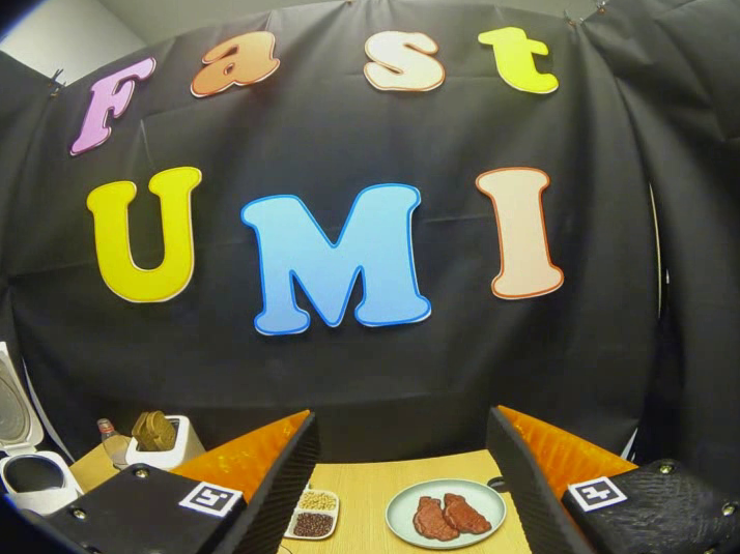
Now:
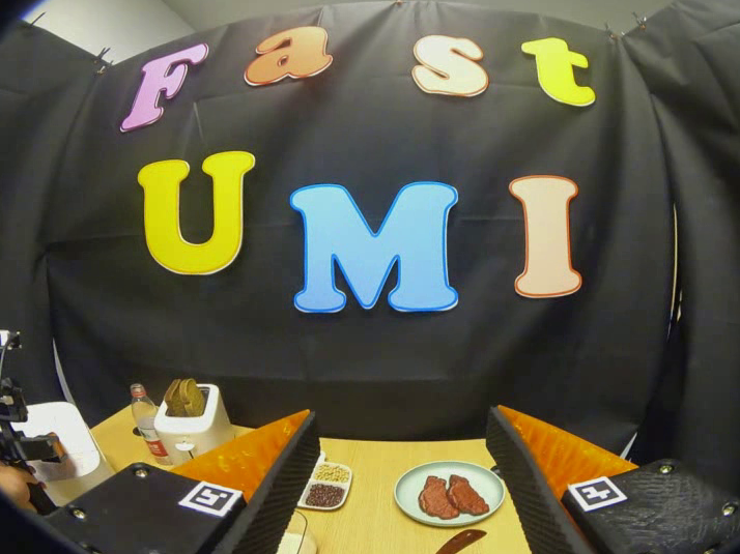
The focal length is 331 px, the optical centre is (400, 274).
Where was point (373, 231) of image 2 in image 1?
[332, 241]
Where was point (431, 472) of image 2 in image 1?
[424, 493]
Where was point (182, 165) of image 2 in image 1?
[129, 186]
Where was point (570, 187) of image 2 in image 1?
[541, 178]
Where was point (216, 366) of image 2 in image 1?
[182, 396]
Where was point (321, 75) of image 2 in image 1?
[268, 80]
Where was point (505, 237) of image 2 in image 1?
[476, 237]
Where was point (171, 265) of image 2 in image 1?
[126, 294]
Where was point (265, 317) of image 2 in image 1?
[227, 342]
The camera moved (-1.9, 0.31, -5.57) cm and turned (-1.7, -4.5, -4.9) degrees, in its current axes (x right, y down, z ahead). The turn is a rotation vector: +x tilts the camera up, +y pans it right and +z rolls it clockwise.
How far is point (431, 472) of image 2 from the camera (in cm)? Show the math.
Match in image 1: (424, 493)
Lens distortion: too large to triangulate
Depth ≈ 55.4 cm
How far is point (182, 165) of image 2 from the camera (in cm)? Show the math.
Match in image 1: (129, 186)
Lens distortion: too large to triangulate
Depth ≈ 64.8 cm
